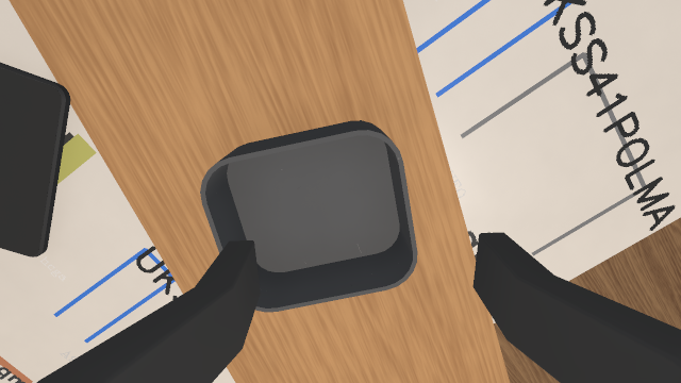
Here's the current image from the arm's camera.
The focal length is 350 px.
Q: how far the phone @ (29, 157) from the bin @ (316, 213)
Answer in a sentence.
A: It's about 22.3 cm.
Q: the depth at the phone @ (29, 157)? Answer in a sentence.
A: The camera is 26.9 cm from the phone @ (29, 157).
Q: Can you tell me which is farther away, point (359, 335) or point (581, 28)? Answer in a sentence.
A: Point (359, 335) sits farther back.
Q: Distance of the bin @ (316, 213) from the lens? Tell me briefly.
A: Approximately 29.5 cm.
Q: Find the distance between point (64, 212) and the camera. Tell me briefly.
A: Estimated at 29.3 cm.
Q: Determine the distance from point (64, 212) to point (255, 114). Tell me briefly.
A: Around 18.1 cm, point to point.
Q: Find out if point (255, 114) is farther than 18 cm from the camera
Yes or no?
A: Yes.
Q: Is the separation between point (73, 99) and the camera under 10 cm? Yes or no?
A: No.
